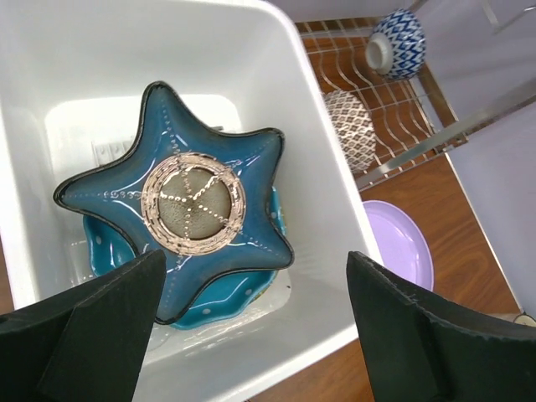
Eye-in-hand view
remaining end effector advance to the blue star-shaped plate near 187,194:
14.5 centimeters.
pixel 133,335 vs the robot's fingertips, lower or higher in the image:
Lower.
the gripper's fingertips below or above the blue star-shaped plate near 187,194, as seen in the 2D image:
Below.
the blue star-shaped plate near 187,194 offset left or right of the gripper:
Left: 7.8 centimeters.
